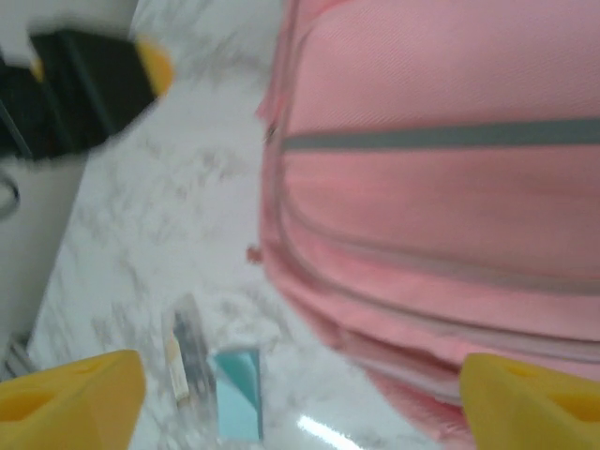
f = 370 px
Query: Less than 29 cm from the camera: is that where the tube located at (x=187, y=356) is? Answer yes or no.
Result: No.
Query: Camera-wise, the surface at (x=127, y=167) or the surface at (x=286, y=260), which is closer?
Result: The surface at (x=286, y=260) is closer.
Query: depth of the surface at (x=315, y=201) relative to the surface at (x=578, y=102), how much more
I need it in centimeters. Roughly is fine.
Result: My estimate is 5 cm.
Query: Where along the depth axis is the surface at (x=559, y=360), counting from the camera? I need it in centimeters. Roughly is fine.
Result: Its depth is about 16 cm.
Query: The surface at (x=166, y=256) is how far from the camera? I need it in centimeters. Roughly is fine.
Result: Approximately 45 cm.
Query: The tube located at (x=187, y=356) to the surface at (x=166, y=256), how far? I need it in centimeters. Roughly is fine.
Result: About 13 cm, straight-line.
